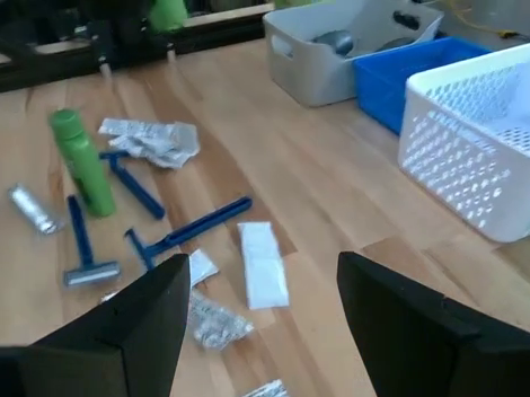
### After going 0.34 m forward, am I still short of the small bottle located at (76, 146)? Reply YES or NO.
NO

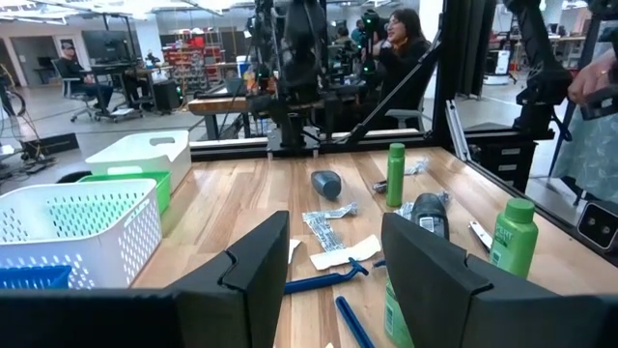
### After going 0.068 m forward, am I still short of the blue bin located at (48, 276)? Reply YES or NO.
YES

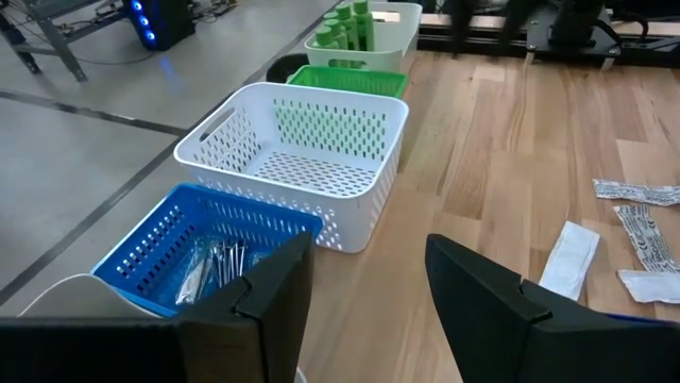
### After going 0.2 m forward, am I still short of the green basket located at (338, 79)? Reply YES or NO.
YES

